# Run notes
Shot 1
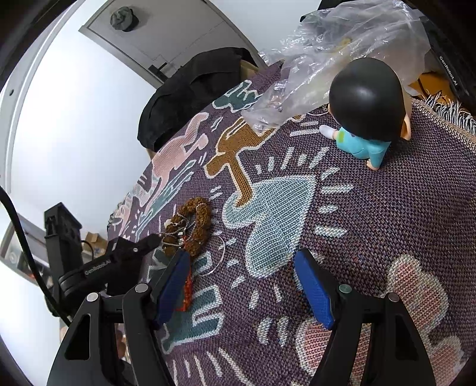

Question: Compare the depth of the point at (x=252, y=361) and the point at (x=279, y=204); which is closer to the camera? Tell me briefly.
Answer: The point at (x=252, y=361).

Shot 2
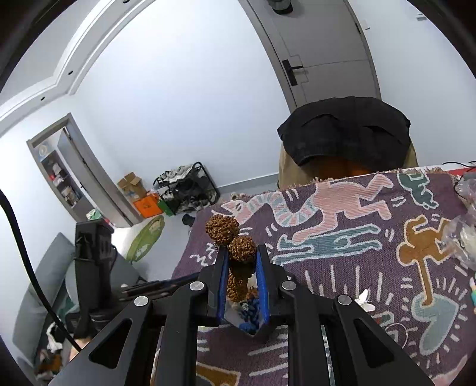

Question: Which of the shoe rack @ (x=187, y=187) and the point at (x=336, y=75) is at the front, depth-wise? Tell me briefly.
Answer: the point at (x=336, y=75)

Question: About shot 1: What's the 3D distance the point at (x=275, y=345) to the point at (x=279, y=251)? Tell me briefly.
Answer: Somewhere around 82 mm.

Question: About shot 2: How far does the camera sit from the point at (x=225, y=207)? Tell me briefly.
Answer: Looks like 530 mm.

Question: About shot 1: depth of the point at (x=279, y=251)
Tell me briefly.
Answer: It's 154 mm away.

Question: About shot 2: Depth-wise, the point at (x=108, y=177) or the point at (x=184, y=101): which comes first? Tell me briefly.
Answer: The point at (x=184, y=101) is closer to the camera.

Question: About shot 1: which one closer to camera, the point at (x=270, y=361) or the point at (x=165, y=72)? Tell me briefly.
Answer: Should be the point at (x=270, y=361).

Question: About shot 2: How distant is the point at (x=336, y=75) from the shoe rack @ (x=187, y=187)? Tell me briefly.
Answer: Looks like 1837 mm.

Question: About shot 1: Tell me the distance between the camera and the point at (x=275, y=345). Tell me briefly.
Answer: 110 mm, roughly.

